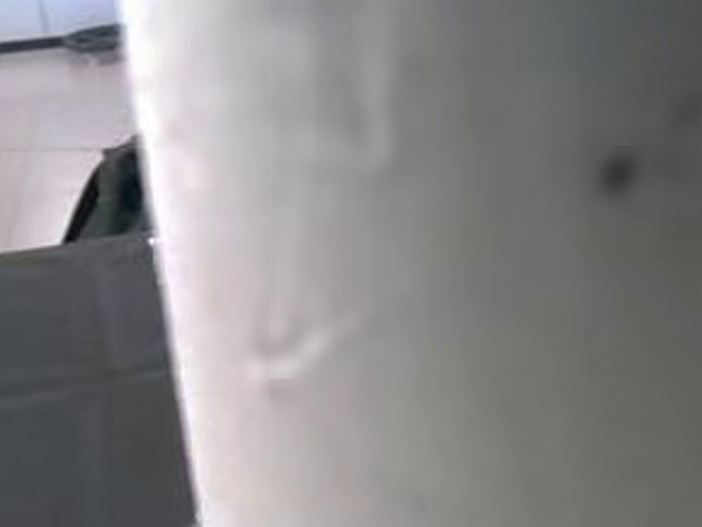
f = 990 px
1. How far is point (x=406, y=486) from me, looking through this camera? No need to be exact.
approx. 6cm
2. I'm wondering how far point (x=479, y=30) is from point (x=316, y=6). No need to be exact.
approx. 1cm
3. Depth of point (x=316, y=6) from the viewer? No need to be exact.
approx. 5cm
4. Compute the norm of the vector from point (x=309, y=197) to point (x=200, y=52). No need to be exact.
approx. 1cm
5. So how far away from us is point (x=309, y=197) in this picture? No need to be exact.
approx. 6cm
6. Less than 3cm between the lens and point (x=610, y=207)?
nope
